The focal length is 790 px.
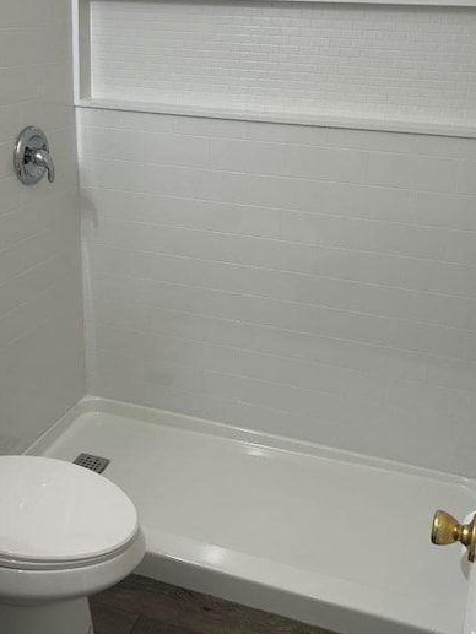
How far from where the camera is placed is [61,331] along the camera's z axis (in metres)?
2.78

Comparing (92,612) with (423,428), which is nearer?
(92,612)

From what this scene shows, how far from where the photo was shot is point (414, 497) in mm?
2646

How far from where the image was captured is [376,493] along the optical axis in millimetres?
2660

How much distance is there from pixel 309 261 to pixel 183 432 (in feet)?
2.66

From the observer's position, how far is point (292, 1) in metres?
2.34

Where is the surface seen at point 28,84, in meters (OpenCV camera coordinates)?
(-0.63, -0.70, 2.32)

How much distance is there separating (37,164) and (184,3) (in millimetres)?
698

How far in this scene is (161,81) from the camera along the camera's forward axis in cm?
258

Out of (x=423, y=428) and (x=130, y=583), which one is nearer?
(x=130, y=583)

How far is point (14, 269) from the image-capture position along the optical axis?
2.40 metres

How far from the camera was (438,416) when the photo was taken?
8.68ft

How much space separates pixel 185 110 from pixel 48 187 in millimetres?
509

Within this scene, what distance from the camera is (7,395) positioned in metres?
2.48

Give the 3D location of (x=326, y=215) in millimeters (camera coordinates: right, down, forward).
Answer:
(281, -324, 2528)

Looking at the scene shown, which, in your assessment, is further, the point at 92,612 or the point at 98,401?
the point at 98,401

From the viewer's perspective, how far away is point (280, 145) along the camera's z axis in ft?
8.19

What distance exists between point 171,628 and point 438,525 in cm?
133

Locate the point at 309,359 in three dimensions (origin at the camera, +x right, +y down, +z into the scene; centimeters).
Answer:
(24, 14, 273)

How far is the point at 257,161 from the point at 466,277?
742mm

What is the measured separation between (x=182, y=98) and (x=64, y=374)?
1.06m
